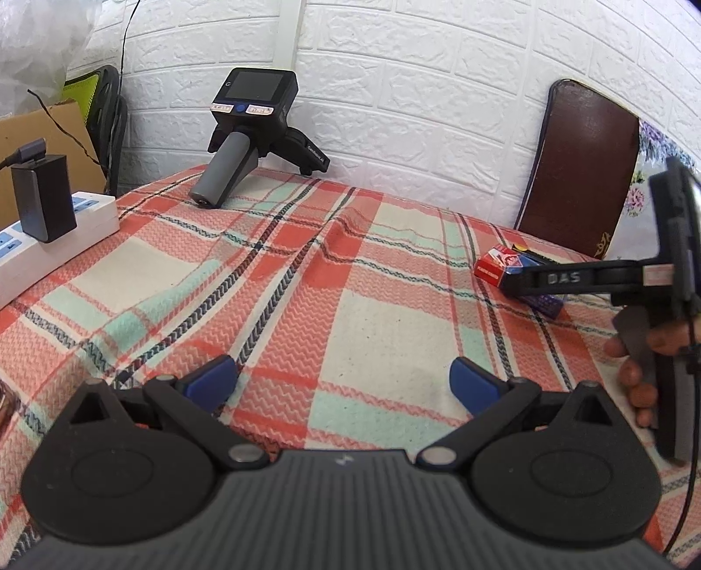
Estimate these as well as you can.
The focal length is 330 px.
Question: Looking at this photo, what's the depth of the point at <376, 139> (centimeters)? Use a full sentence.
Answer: Along the camera's viewing axis, the point at <376, 139> is 42.3 cm out.

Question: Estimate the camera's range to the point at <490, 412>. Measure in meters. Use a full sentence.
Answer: Relative to the camera, the point at <490, 412> sits at a depth of 0.073 m.

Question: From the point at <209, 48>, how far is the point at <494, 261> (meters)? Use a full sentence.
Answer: The straight-line distance between the point at <209, 48> and the point at <494, 261> is 0.497 m.

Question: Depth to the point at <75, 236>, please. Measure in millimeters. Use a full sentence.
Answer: Along the camera's viewing axis, the point at <75, 236> is 187 mm out.

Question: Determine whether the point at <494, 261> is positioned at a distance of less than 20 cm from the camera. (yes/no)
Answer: no

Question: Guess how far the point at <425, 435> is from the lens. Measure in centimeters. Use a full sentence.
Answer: Along the camera's viewing axis, the point at <425, 435> is 13.1 cm out.

